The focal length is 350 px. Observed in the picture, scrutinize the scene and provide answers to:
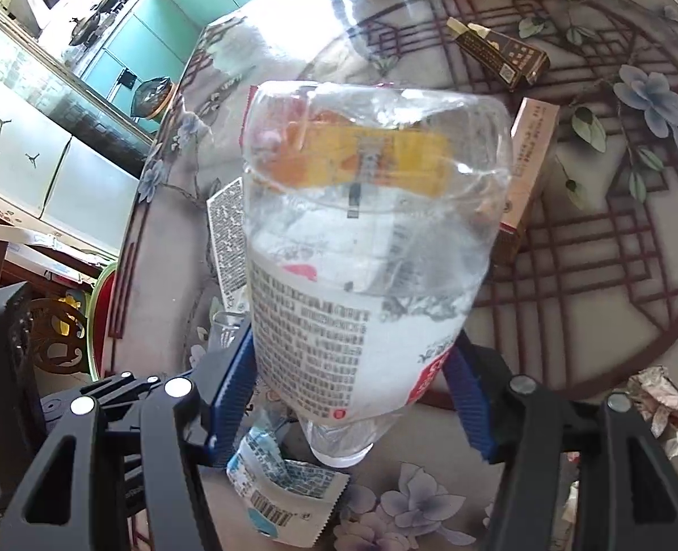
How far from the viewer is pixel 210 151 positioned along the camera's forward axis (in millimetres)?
374

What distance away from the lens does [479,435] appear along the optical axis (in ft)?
0.249

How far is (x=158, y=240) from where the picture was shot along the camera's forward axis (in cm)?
36.8

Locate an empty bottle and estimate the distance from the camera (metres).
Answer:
(371, 259), 0.072 metres

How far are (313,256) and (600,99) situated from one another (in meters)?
0.276

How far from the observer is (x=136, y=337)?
340 mm

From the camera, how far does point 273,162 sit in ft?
0.239

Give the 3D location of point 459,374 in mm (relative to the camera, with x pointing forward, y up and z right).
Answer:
(96, -30, 35)

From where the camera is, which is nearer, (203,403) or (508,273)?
(203,403)

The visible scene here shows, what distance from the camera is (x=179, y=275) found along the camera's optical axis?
0.332 m

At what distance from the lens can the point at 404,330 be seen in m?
0.080

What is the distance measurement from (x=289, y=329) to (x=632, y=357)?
201mm

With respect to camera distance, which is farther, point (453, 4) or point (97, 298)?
point (97, 298)

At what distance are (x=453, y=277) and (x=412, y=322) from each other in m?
0.014

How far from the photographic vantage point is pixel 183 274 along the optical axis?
33.0 cm

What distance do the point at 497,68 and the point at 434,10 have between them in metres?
0.150

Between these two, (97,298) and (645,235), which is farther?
(97,298)

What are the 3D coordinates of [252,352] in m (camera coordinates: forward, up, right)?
(0.108, -0.025, -0.028)
